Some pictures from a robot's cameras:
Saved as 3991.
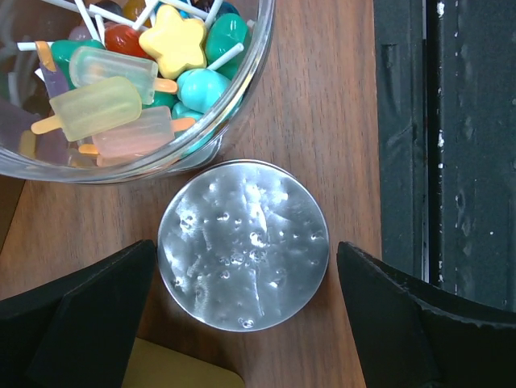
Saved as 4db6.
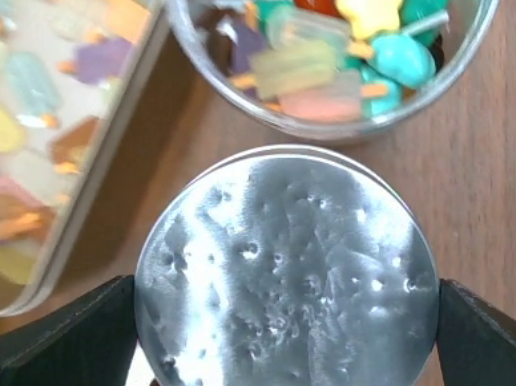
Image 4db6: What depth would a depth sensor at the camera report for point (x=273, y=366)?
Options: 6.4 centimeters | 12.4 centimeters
12.4 centimeters
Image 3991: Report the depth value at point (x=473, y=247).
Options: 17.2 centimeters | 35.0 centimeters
17.2 centimeters
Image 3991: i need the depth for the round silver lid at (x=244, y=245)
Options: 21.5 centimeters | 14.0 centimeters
14.0 centimeters
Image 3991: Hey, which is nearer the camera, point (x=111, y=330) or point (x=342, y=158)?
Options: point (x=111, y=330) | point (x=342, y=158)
point (x=111, y=330)
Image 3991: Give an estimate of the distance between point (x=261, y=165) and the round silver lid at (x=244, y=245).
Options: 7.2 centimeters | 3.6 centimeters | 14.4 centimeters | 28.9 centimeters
3.6 centimeters
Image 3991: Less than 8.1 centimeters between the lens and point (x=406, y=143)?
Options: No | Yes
No
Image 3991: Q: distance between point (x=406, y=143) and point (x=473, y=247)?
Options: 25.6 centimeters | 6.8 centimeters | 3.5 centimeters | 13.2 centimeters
6.8 centimeters
